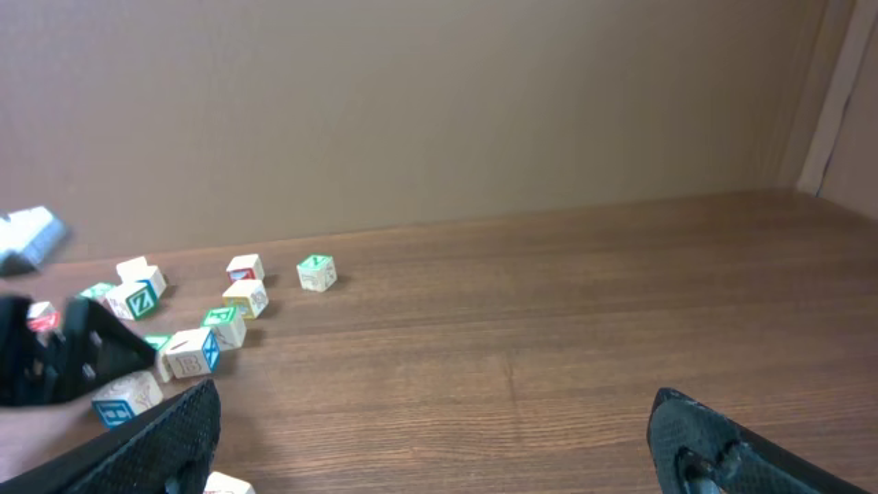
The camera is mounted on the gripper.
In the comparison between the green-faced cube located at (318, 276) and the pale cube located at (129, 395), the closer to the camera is the pale cube.
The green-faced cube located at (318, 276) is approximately 0.039 meters in width.
